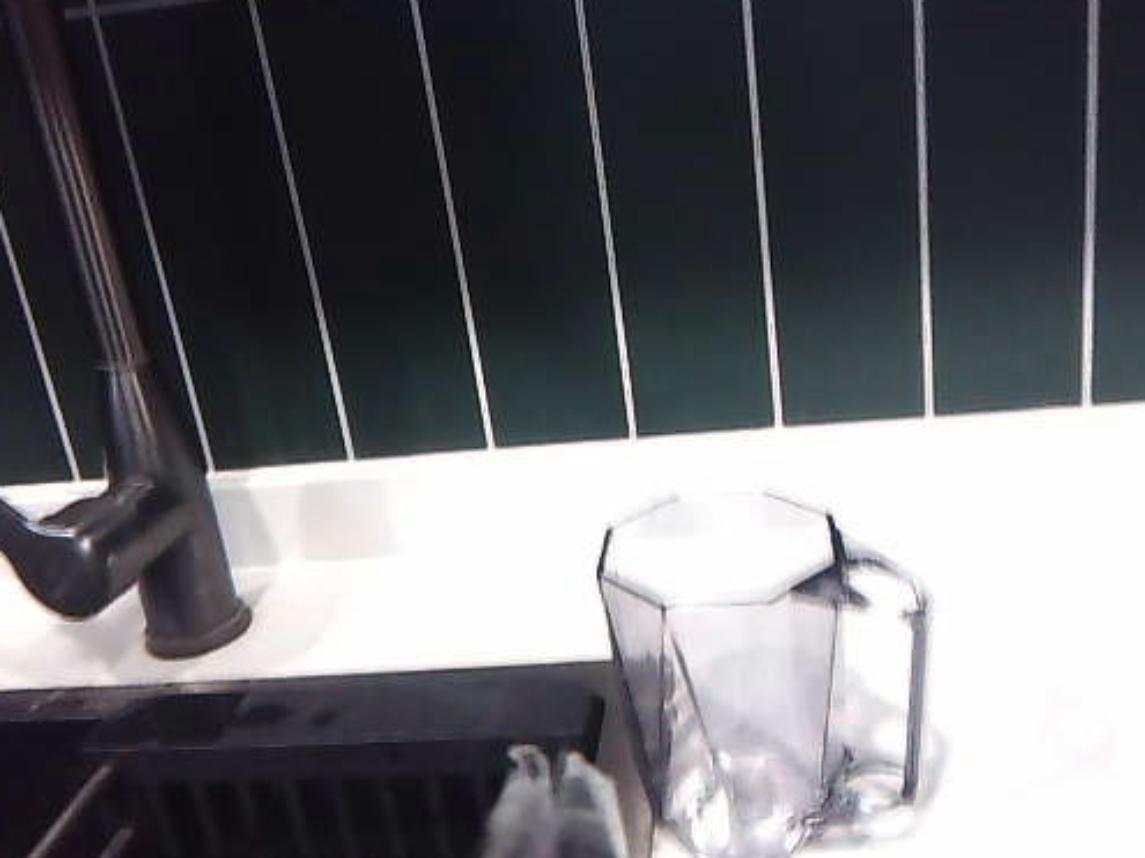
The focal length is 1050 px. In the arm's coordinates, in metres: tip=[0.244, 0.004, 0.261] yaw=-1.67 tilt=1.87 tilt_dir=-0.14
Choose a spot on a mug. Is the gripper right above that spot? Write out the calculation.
Mug: pixel (741, 669)
Going straight down, the gripper lands: below the picture
Error right in the picture ≈ 0.021 m
Error up in the picture ≈ 0.201 m
Picture right, in the arm's axes = (cos(yaw), sin(yaw)) = (cos(-1.67), sin(-1.67)) = (-0.099, -0.995)
Picture up, in the arm's axes = (-sin(yaw), cos(yaw)) = (0.995, -0.099)
Move = error right · picture right + error up · picture up = 0.021 · (-0.099, -0.995) + 0.201 · (0.995, -0.099) = (0.198, -0.041) m
Target = tip + move = (0.244, 0.004) + (0.198, -0.041) = (0.442, -0.037) m
Distance to move = √(0.198² + (-0.041)²) = 0.202 m
Lined up (within 0.02 m)? 0.202 ≥ 0.02, so no
